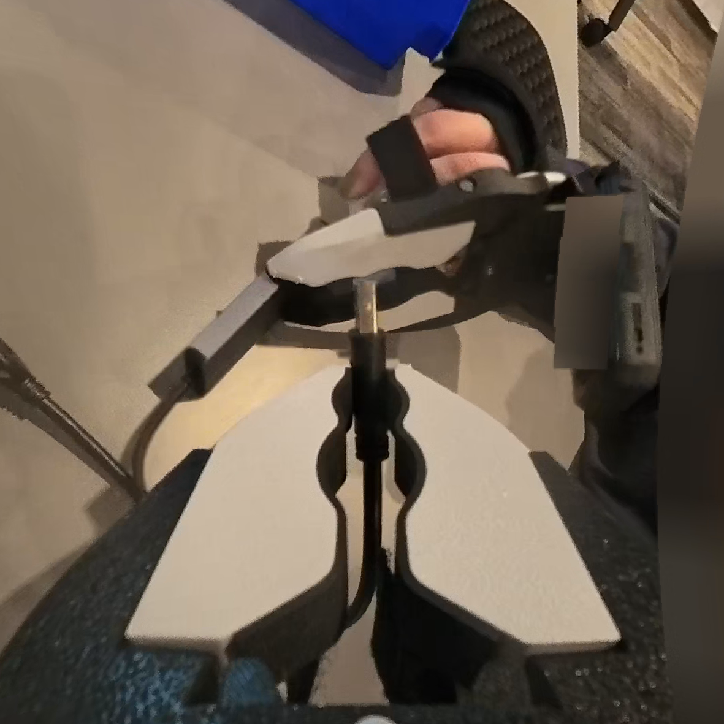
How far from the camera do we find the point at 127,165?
25.2 cm

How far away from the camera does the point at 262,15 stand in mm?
337

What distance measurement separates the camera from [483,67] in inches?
9.89

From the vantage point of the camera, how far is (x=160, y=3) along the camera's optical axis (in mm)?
297

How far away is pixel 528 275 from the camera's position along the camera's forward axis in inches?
10.15

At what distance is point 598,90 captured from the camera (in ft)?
7.959

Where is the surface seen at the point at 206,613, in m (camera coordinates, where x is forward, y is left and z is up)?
(0.064, 0.021, -0.034)

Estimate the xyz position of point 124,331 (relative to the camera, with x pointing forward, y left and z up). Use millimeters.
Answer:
(223, 105, 12)

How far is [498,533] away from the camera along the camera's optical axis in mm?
76

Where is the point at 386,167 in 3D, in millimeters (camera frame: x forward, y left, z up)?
(225, -11, 84)

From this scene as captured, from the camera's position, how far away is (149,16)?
29.0 cm

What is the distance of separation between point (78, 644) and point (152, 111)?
27.6 cm

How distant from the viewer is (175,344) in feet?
0.766
